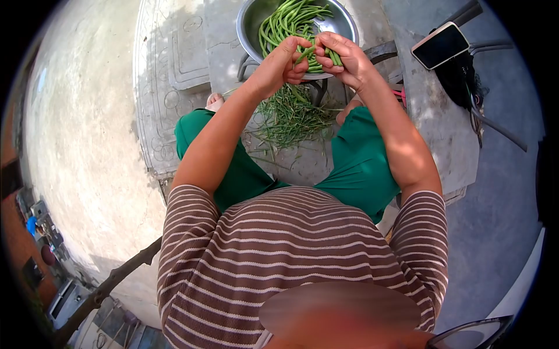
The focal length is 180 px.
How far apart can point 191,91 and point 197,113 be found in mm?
799

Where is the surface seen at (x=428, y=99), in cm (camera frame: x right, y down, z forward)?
(40.0, -21.7, 30.4)

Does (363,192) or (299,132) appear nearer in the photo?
(363,192)

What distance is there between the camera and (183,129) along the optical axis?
0.320 m

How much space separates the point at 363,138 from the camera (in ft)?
1.346

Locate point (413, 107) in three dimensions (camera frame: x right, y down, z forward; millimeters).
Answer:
(336, -181, 312)

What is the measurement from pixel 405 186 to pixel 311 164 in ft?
1.998

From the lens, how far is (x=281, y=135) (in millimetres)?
826

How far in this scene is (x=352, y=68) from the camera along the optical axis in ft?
0.764

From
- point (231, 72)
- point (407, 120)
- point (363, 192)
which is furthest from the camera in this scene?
point (231, 72)

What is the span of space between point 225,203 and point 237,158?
4.13 inches

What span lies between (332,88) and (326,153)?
1.078 feet

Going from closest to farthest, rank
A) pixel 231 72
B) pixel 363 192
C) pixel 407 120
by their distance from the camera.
1. pixel 407 120
2. pixel 363 192
3. pixel 231 72

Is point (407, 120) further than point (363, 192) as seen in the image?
No

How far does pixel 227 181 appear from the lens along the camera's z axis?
39.1 cm

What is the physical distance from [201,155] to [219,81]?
62.7cm

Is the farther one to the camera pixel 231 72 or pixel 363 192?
pixel 231 72

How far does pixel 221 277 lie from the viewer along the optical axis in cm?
18.1

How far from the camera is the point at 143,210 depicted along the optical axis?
1545mm

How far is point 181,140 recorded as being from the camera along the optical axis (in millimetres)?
324

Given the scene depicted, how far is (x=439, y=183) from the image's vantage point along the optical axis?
230mm

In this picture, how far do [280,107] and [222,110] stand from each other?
0.557 m

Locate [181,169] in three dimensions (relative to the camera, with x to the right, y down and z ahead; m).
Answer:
(-0.169, -0.022, 0.290)
